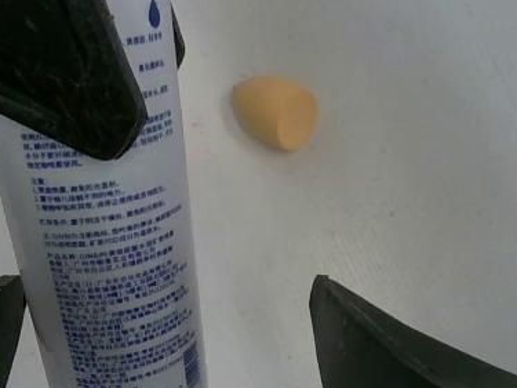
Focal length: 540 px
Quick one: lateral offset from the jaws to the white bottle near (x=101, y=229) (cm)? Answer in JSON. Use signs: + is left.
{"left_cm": 1.2}
